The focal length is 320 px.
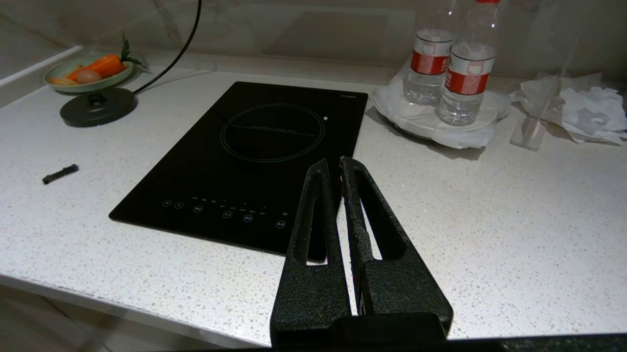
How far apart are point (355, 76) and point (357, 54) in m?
0.05

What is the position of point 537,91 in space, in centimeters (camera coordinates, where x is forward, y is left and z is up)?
(58.3, -41.6, 16.2)

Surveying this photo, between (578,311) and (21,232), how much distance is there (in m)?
0.68

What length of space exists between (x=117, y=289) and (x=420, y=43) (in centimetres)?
56.4

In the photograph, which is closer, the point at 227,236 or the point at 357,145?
the point at 227,236

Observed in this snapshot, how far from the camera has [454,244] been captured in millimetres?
391

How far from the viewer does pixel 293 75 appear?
28.99 inches

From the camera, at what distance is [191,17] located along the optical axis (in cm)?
72.8

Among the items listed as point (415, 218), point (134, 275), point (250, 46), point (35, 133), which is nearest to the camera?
point (134, 275)

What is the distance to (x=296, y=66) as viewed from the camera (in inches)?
28.85

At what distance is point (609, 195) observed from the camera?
0.45 metres

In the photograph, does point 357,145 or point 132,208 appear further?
point 357,145

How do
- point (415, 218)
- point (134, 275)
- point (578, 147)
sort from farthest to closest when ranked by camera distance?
point (578, 147) → point (415, 218) → point (134, 275)

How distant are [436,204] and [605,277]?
7.71 inches

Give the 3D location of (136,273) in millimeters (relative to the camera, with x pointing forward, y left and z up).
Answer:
(373, 212, -114)

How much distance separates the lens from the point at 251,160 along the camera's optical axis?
51.6cm

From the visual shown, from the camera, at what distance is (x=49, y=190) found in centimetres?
48.2

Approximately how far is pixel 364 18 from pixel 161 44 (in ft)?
1.68

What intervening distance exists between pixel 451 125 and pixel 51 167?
0.68 metres

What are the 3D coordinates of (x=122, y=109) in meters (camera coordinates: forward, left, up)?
(0.636, 0.390, 0.139)

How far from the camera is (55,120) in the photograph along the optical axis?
635mm

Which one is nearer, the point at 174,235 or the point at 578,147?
the point at 174,235

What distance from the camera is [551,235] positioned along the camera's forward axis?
15.65 inches
